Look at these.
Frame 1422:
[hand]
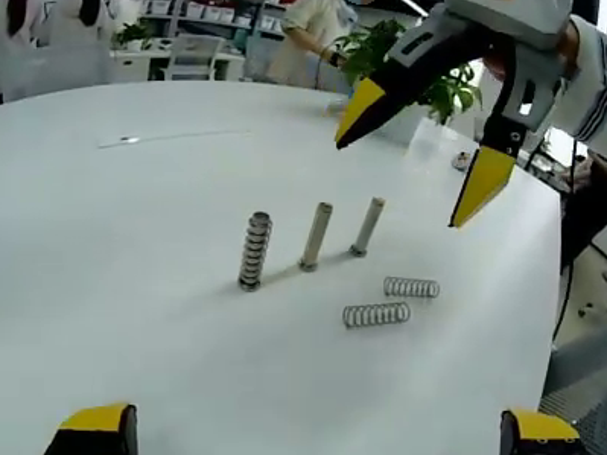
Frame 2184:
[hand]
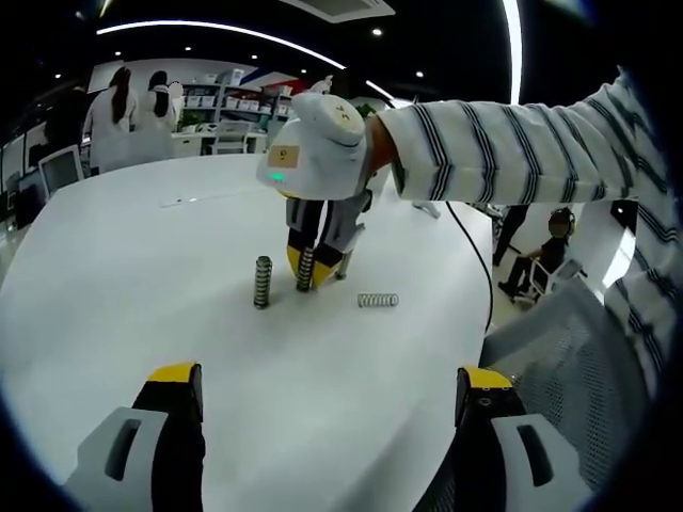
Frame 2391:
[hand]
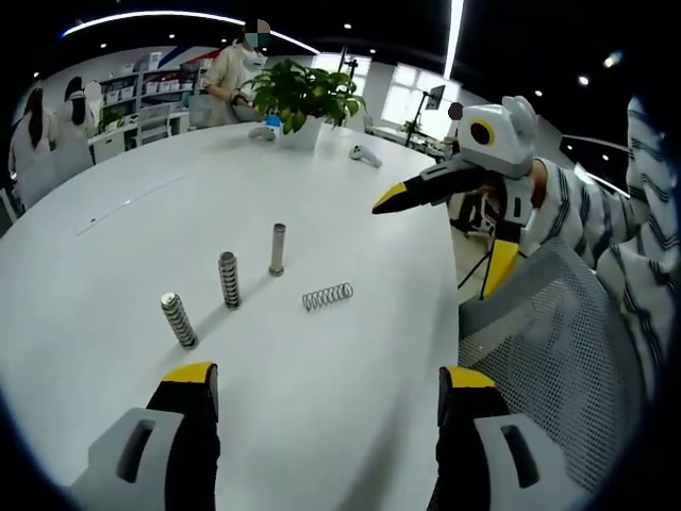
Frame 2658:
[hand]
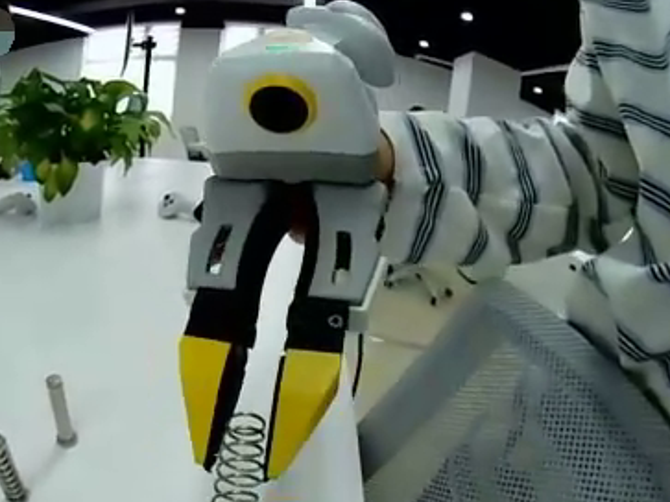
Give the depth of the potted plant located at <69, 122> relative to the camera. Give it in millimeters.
567 millimetres
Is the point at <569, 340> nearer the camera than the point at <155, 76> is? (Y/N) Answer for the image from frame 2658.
Y
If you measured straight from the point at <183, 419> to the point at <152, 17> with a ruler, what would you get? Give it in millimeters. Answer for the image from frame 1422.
6058 millimetres
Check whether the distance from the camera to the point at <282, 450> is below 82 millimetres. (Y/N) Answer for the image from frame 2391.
N
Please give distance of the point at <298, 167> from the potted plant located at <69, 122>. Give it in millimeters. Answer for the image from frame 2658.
632 millimetres
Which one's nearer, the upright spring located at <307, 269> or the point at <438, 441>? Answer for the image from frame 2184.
the point at <438, 441>
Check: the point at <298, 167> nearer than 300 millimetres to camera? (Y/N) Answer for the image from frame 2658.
Y
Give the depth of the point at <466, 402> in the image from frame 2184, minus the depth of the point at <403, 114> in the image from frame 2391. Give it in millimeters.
-4183 millimetres
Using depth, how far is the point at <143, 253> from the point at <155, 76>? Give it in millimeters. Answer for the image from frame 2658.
5554 millimetres
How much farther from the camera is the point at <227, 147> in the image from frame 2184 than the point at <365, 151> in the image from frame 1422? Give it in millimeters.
1841 millimetres
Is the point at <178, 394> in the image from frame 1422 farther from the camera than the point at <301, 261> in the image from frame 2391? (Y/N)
N
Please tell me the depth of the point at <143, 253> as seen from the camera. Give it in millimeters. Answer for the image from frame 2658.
571 millimetres
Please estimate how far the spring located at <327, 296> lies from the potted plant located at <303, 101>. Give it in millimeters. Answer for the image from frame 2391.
629 millimetres
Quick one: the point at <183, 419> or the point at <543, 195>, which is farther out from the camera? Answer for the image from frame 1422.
the point at <543, 195>
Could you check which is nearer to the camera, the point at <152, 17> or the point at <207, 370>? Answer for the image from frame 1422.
the point at <207, 370>
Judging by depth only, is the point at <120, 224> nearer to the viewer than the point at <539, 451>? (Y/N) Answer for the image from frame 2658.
N
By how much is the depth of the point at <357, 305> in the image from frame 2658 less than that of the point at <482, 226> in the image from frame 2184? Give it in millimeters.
852 millimetres
